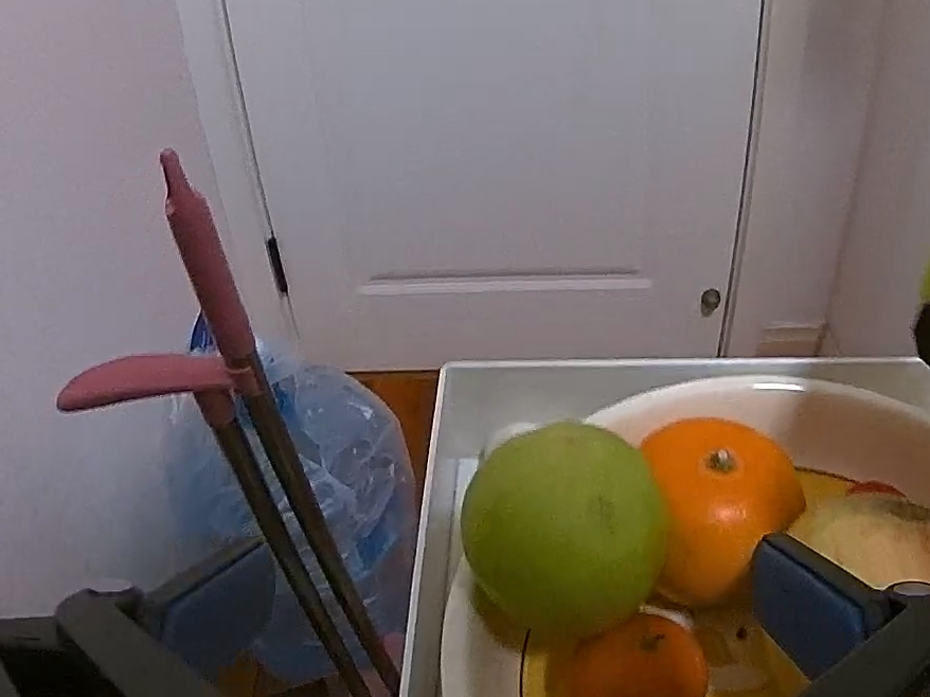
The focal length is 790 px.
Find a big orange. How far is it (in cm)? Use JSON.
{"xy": [720, 502], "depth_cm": 21.3}
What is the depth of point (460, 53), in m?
1.057
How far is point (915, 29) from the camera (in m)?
0.907
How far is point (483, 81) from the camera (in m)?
1.087
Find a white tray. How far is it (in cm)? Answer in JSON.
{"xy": [450, 396], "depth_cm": 26.7}
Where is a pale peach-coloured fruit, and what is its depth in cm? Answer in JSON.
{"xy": [916, 544], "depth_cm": 17.0}
